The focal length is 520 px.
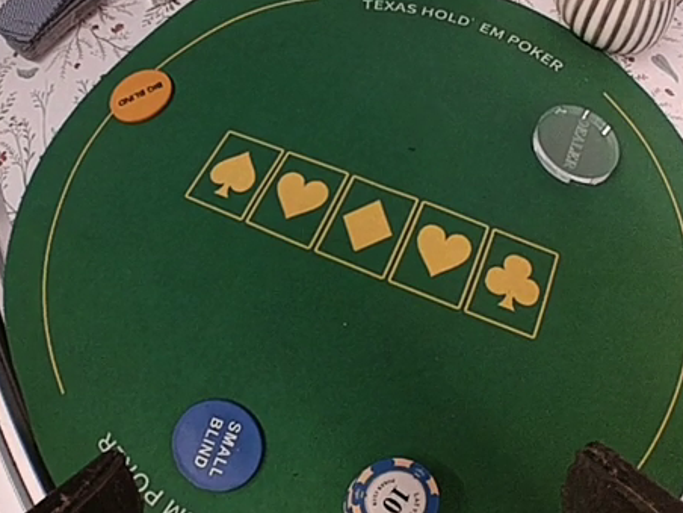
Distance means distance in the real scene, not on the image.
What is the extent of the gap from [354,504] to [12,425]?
0.205 meters

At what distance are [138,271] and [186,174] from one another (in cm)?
7.0

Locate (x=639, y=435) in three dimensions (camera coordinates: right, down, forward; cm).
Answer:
(16.4, 10.1, 24.2)

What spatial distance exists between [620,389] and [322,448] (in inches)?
6.51

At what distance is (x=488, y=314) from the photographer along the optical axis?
274 mm

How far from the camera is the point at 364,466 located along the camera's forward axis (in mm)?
245

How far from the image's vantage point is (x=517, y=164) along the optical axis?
1.022ft

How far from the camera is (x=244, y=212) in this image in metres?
0.304

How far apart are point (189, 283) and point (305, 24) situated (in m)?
0.216

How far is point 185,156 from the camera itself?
32.2cm

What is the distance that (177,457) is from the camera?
9.65 inches

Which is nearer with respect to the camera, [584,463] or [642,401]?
[584,463]

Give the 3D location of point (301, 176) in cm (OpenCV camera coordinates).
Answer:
(-2.5, -4.9, 31.2)

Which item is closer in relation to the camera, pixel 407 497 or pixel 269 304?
pixel 407 497

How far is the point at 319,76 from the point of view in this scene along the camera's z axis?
345 mm

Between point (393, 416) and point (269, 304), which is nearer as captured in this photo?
point (393, 416)

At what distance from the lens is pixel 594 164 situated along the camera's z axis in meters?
0.302

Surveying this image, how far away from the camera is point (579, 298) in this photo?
27.5 cm

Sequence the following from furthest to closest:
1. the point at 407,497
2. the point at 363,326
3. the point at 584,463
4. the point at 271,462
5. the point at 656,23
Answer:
the point at 656,23 → the point at 363,326 → the point at 271,462 → the point at 407,497 → the point at 584,463

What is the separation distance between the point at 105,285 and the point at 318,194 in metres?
0.141

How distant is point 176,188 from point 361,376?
0.163 metres

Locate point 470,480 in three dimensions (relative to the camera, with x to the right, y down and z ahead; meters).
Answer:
(0.065, 0.114, 0.240)

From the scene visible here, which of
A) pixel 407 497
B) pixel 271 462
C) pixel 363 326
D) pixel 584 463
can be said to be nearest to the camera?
pixel 584 463
